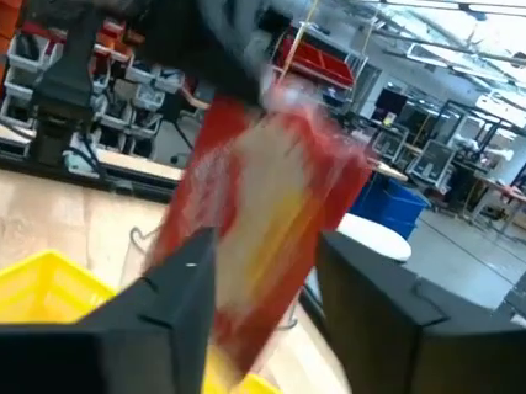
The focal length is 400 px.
[request] To push the yellow slotted plastic two-part basket located at column 44, row 289 out of the shot without it ever being centred, should the camera turn left or right?
[A] left [B] right
[reply] B
[request] If the image were cropped to keep only x < width / 2, would the part of the yellow slotted plastic two-part basket located at column 44, row 289 be cut out?
[A] no [B] yes
[reply] A
